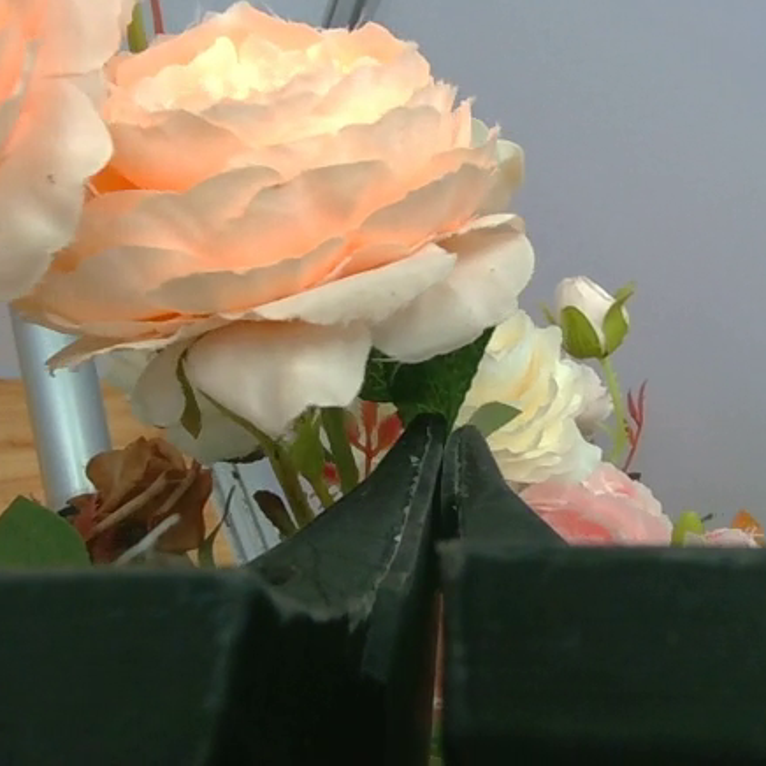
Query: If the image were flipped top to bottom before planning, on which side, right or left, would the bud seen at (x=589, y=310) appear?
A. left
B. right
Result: B
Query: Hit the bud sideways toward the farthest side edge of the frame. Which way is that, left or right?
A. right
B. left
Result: B
